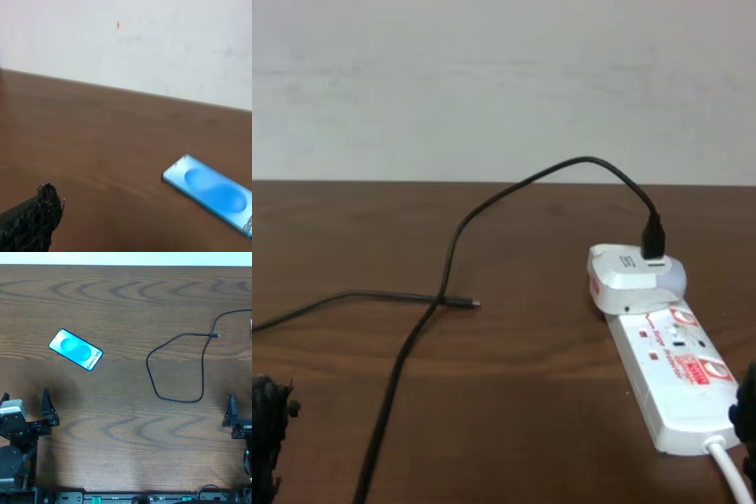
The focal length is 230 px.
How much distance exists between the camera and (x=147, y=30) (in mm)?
552

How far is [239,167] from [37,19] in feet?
1.952

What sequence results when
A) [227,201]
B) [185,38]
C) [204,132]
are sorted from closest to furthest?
1. [227,201]
2. [204,132]
3. [185,38]

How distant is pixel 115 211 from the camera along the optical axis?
1.017ft

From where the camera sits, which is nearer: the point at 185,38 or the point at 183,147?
the point at 183,147

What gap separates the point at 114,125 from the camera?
49.1 cm

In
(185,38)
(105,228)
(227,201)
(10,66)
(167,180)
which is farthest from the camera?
(10,66)

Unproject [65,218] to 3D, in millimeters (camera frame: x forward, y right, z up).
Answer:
(301, -74, -117)

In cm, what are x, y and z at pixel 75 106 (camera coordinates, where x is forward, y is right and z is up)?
(55.3, -11.4, 4.4)

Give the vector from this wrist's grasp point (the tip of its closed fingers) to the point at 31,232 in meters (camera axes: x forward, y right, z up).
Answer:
(-0.006, -0.049, -0.005)

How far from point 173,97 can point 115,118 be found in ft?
0.642

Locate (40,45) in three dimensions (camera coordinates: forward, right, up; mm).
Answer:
(654, -223, 215)

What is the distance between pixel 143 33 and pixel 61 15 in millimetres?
208

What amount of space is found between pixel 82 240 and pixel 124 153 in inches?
6.68

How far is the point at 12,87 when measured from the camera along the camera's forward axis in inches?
24.62

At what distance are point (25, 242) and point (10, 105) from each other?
515 millimetres

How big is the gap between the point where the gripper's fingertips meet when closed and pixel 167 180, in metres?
0.269

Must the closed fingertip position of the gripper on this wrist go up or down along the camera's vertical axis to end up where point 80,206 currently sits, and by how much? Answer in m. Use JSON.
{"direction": "down", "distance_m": 0.073}

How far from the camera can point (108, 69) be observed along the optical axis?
630 mm

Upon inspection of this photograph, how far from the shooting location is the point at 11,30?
0.656 m

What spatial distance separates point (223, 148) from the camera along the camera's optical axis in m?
0.430

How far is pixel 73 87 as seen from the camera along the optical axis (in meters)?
0.645

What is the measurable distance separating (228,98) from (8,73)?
621 millimetres

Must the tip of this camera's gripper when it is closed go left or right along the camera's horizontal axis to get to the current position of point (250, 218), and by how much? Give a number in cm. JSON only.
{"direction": "right", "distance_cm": 15.7}

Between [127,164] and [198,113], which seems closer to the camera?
[127,164]

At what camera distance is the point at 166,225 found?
0.290m

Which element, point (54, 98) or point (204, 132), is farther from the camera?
point (54, 98)
